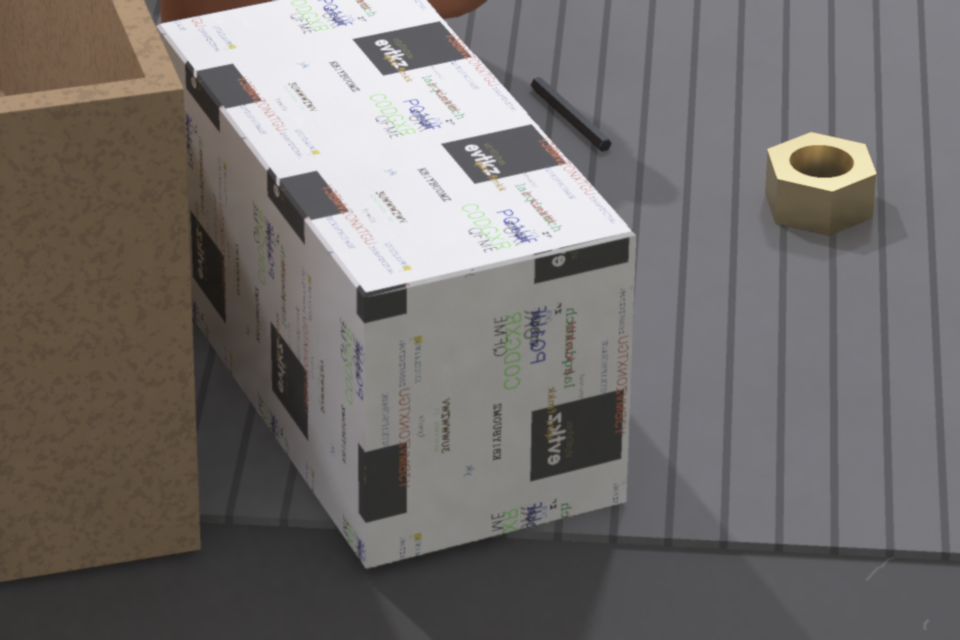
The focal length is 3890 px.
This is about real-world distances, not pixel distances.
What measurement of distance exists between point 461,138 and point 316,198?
0.137ft

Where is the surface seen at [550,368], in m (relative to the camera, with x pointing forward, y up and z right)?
(0.866, -0.011, 0.016)

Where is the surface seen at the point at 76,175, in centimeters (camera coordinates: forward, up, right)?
(81.9, 3.0, -8.5)

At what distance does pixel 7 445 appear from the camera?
85.1cm

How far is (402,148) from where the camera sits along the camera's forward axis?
0.885m

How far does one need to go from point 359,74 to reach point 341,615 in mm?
133

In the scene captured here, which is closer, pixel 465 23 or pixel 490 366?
pixel 490 366

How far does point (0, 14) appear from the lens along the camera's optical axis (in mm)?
1030

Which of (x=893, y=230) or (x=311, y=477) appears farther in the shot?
(x=893, y=230)

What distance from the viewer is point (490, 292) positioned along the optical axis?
848 millimetres

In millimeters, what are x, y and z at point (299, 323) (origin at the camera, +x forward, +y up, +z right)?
(880, -1, -41)

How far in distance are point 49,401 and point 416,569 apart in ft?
0.308

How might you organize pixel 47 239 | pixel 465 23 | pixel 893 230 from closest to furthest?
pixel 47 239 < pixel 893 230 < pixel 465 23

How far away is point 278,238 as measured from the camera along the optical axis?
88.1 cm

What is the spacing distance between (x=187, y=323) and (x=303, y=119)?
72 mm

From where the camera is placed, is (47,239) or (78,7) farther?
(78,7)

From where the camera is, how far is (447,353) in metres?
0.852

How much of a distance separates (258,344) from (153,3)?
21.0cm

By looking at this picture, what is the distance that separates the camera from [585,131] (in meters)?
1.034

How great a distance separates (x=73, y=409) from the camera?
0.851m

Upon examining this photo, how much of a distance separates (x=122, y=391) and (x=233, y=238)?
2.89 inches

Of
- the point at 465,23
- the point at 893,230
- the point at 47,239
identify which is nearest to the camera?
the point at 47,239

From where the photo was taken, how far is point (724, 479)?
0.906 meters
